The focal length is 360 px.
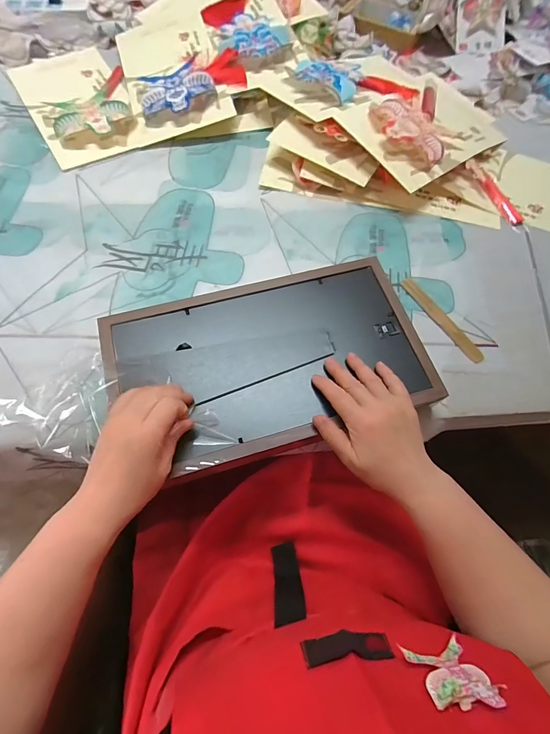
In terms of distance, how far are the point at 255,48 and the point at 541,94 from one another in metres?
0.583

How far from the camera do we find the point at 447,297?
501 mm

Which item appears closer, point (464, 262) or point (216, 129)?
point (464, 262)

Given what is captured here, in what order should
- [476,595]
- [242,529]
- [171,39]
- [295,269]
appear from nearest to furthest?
[476,595] < [242,529] < [295,269] < [171,39]

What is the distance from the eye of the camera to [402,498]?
1.098ft

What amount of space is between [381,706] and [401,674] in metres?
0.031

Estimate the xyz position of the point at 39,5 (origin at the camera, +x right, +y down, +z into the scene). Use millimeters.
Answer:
(-498, -765, 771)

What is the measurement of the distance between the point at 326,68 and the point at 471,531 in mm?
712

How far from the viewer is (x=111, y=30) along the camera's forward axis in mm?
749

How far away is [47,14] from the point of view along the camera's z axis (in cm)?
74.0

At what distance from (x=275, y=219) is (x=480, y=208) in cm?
33.6

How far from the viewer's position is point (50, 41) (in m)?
0.744

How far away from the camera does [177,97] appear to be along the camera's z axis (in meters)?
0.617

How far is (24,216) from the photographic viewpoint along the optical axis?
0.543 meters

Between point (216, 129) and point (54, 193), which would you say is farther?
point (216, 129)

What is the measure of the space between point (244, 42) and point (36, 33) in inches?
16.99

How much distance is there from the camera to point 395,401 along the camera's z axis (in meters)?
0.366

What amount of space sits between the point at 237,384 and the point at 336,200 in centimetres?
36.8

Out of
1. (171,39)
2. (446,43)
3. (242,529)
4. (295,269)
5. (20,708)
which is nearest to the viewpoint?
(20,708)

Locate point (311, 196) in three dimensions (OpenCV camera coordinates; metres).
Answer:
(0.059, -0.273, 0.585)

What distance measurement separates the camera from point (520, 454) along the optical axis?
2.453ft

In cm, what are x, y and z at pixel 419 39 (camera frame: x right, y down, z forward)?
(32.3, -73.2, 81.5)

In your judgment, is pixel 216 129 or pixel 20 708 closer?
pixel 20 708
